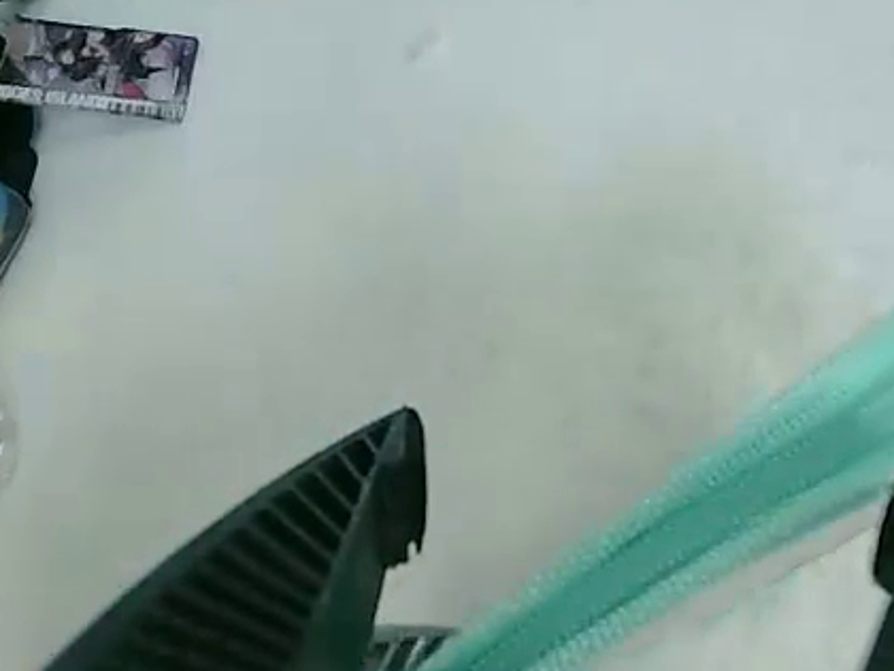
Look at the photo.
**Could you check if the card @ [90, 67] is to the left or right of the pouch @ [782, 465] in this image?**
Left.

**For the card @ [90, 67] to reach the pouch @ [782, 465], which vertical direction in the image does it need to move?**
Down.

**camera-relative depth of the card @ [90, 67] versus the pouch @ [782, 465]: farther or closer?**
Farther.

